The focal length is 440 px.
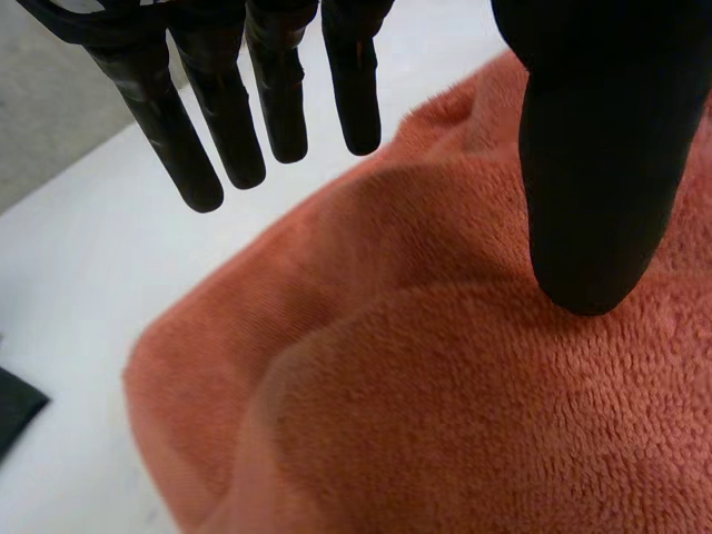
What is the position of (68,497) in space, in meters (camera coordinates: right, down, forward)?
(-0.136, 0.107, 0.203)

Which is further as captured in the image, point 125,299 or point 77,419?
point 125,299

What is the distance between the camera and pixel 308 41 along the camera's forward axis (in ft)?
1.788

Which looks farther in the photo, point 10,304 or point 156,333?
point 10,304

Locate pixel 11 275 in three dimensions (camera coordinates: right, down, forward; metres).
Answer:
(-0.327, 0.004, 0.410)

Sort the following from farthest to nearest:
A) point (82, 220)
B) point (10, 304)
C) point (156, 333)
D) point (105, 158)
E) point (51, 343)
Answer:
point (105, 158) > point (82, 220) > point (10, 304) > point (51, 343) > point (156, 333)

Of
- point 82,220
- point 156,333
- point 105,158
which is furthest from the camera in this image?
point 105,158

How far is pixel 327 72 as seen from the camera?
0.441 m

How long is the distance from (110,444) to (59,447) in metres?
0.036

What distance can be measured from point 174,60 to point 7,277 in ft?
1.300

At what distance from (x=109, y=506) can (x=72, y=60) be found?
600mm

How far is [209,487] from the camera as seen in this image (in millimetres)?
162

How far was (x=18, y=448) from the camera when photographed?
0.780 ft

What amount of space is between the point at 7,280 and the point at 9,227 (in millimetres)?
168

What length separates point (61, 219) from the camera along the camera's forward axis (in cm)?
46.5

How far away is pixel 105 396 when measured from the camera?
24.1 centimetres

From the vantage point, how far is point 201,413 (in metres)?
0.186

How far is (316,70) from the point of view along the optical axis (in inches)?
18.10

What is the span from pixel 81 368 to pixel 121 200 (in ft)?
0.717

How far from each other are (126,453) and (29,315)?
0.656ft

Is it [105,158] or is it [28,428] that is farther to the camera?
[105,158]

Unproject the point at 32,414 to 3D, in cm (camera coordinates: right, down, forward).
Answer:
(-18.8, 8.3, 25.1)

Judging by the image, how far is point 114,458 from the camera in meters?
0.209
